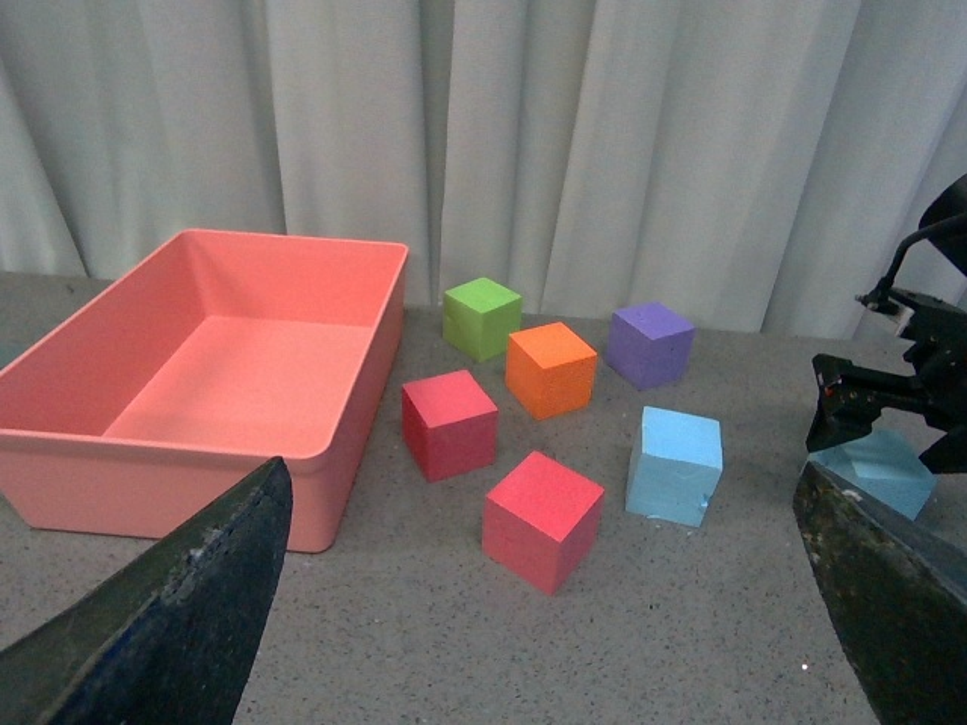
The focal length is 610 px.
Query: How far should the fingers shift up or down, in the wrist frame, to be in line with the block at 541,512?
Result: down: 20.9cm
